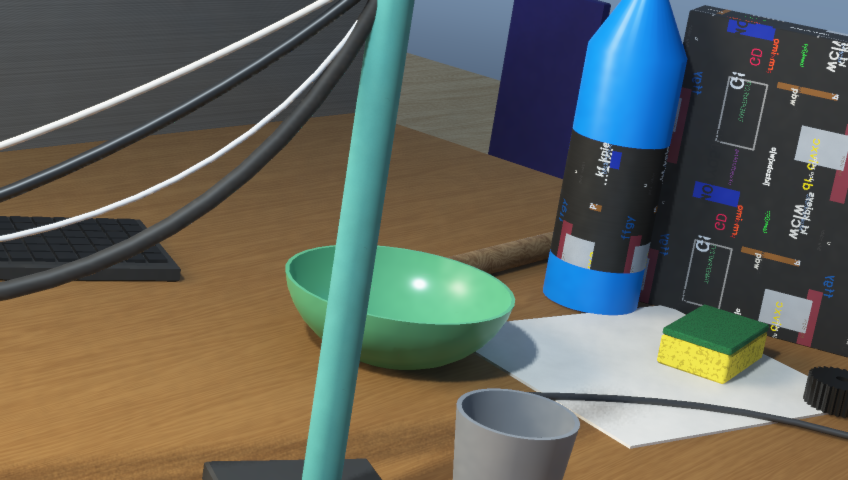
Quick one: depth of the bowl at pixel x=409, y=298, in metres? Answer in a sentence. The depth is 1.38 metres.
Say the depth of the sponge at pixel x=712, y=343. Answer in metres. Tell me briefly. 1.36 metres from the camera.
Do you think the point at x=361, y=299 or the point at x=104, y=287 is closer to the camera? Answer in a sentence. The point at x=361, y=299 is closer to the camera.
Tell me how far it is between the point at x=736, y=381 and the bowl at pixel x=409, y=298. Answer in metres. Answer in a sentence. They're about 0.28 metres apart.
How far back is the point at x=428, y=238 relative to the point at x=736, y=381, as seen by the camera, in metres? Answer in a sentence. My estimate is 0.27 metres.
If I'm looking through this camera, how far away is the point at x=593, y=96, in metres? Tell me briefly. Roughly 1.45 metres.
